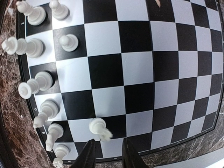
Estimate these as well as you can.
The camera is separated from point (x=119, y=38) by 10.6 centimeters.
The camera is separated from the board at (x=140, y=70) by 11.4 centimeters.
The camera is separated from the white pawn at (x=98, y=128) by 11.5 centimeters.
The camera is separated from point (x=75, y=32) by 10.1 centimeters.
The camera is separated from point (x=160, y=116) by 12.9 centimeters.
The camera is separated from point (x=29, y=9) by 7.1 centimeters.
